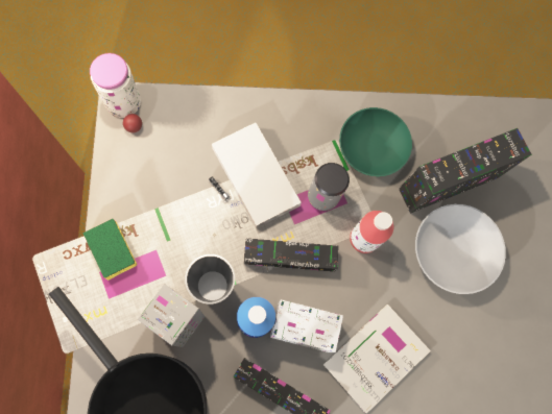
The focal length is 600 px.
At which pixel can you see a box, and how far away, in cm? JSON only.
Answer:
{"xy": [256, 175], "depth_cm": 121.8}

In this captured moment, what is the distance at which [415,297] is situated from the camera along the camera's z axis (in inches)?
47.54

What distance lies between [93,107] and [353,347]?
4.294 ft

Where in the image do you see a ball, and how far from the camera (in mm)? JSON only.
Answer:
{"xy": [132, 123], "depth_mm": 1220}

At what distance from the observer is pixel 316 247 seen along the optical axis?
46.51 inches

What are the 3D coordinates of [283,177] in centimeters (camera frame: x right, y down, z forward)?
(1.4, -5.9, 122.0)

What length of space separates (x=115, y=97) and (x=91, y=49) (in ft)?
3.41

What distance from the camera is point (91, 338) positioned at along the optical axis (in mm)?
1028

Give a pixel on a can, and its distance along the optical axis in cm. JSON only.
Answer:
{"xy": [328, 186], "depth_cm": 112.5}

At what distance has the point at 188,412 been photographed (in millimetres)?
1124

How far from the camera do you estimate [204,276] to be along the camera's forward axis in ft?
3.90

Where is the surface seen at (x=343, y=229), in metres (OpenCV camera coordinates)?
(0.138, 0.047, 1.232)

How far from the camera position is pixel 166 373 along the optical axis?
1.14 metres

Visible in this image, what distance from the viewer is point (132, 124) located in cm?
122.1

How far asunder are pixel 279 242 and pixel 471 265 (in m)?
0.39

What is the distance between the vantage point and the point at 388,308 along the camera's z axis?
3.899 feet
